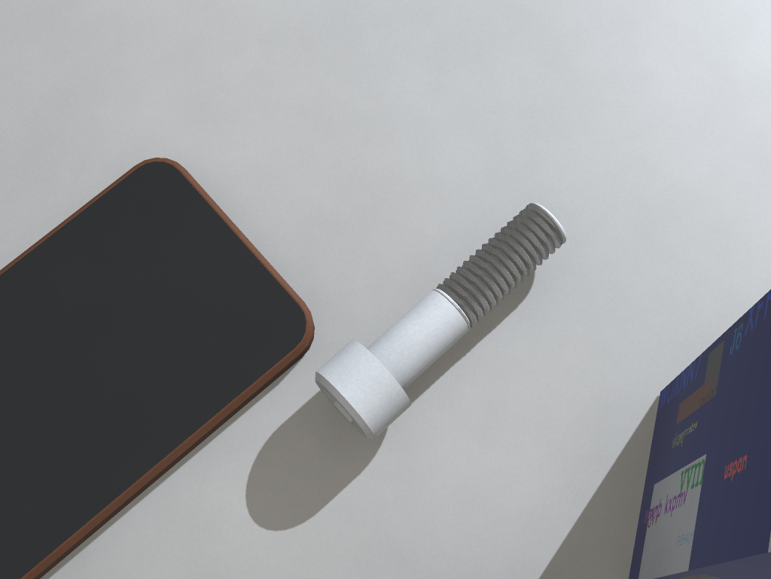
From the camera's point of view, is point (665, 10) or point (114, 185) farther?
point (665, 10)

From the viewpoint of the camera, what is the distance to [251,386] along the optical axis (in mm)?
328

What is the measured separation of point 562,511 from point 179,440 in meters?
0.109

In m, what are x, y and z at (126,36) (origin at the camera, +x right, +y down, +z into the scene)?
(-0.083, -0.081, 0.370)

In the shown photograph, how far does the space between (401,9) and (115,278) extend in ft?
0.411

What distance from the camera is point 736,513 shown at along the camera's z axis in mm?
224

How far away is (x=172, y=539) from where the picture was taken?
0.324 m

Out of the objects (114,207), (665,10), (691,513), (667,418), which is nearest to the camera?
(691,513)

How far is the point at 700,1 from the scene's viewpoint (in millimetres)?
372

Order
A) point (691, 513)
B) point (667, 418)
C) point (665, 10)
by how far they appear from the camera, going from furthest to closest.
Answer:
point (665, 10)
point (667, 418)
point (691, 513)

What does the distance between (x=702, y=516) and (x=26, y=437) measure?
0.185 metres

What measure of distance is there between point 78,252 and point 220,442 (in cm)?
7.0

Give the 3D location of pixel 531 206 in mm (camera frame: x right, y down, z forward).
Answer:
(42, -24, 335)

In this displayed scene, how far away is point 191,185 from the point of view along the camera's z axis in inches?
13.62

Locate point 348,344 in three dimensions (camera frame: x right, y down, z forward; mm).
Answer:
(-10, 15, 322)

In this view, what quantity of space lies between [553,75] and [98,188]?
14.6 centimetres

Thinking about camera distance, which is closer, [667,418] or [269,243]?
[667,418]

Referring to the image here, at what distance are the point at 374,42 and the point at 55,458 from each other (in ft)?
0.526

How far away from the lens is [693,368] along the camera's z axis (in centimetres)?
29.6

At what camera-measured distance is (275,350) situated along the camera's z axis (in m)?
0.331

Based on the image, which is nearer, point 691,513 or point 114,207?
point 691,513

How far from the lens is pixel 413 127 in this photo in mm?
360

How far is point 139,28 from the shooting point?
1.216ft
